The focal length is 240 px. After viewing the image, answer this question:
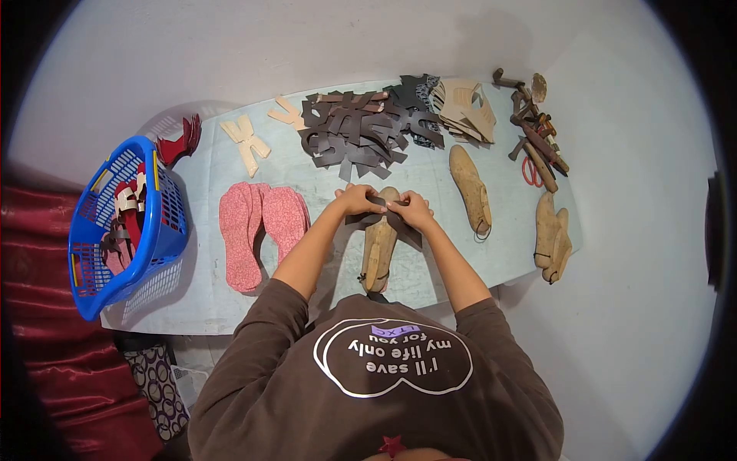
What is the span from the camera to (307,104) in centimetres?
63.1

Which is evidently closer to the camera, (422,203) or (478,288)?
(478,288)

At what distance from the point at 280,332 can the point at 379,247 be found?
0.284m

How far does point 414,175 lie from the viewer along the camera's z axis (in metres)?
0.610

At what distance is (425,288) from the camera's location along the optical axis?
56.2 cm

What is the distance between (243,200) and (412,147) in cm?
46.6

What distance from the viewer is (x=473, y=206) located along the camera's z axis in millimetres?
562

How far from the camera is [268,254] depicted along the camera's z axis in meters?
0.565

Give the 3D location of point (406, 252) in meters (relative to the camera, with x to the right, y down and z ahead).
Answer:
(0.108, 0.050, 0.577)

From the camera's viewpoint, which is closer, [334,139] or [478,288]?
[478,288]

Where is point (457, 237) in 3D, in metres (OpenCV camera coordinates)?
(0.253, 0.016, 0.590)

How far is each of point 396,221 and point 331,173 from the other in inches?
8.44

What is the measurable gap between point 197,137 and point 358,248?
0.627m

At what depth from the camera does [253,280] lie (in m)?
0.489

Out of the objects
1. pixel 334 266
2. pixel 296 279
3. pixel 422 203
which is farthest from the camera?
pixel 334 266

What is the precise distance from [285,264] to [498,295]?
1.411 m

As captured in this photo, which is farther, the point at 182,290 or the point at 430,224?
the point at 182,290

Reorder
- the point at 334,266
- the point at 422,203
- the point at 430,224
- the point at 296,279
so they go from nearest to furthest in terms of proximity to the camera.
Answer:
the point at 296,279
the point at 430,224
the point at 422,203
the point at 334,266

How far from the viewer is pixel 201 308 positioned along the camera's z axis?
0.525 m

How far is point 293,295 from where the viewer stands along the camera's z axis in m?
0.333

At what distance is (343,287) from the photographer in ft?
1.845

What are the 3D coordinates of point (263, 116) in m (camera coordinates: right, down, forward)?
(-0.300, -0.349, 0.615)

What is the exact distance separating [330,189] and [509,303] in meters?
1.236
